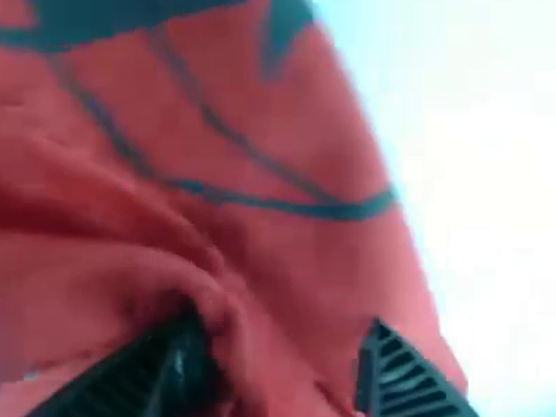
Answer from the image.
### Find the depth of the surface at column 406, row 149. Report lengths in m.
0.157 meters

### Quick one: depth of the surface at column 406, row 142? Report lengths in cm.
15.7 centimeters

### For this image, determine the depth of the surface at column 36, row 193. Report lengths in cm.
12.5 centimeters

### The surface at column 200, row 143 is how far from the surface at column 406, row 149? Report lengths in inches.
2.1 inches

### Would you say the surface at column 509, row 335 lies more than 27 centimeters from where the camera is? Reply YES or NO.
NO

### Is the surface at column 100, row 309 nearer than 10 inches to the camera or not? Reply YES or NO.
YES

